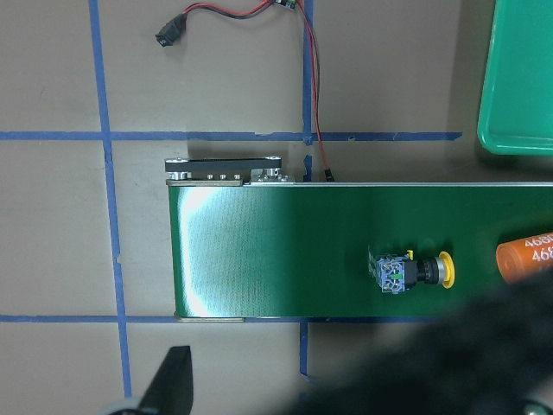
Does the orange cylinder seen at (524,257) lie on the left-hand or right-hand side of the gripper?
right
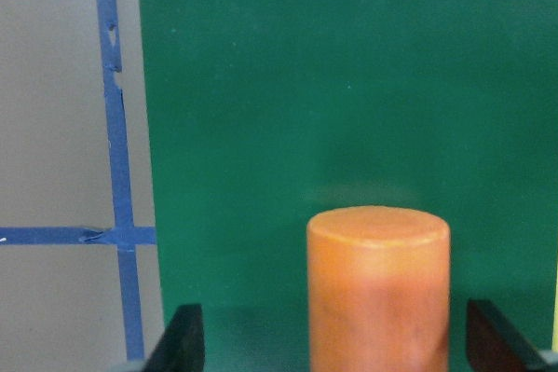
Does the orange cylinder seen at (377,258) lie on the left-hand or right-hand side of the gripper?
right
